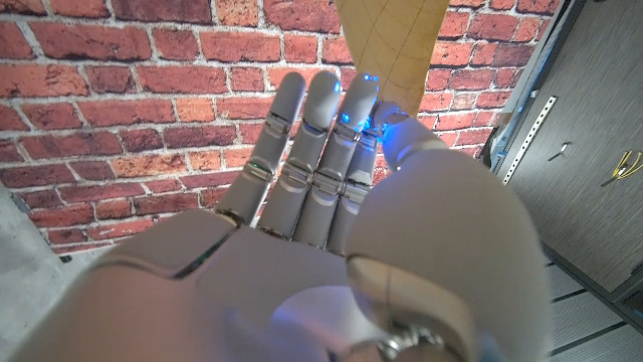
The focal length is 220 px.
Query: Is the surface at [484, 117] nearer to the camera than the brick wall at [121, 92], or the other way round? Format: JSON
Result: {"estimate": "brick wall at [121, 92]"}
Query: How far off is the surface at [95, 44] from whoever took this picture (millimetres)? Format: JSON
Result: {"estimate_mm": 463}
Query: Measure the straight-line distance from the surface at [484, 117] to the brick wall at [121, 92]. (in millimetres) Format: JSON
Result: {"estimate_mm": 1137}
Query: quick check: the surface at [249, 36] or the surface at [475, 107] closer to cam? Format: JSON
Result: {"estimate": "surface at [249, 36]"}
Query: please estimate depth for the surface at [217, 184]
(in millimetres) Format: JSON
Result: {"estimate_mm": 714}
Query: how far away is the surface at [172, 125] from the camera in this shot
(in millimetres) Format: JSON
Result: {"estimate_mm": 582}
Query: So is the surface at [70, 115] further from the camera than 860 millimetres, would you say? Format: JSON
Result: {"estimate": false}
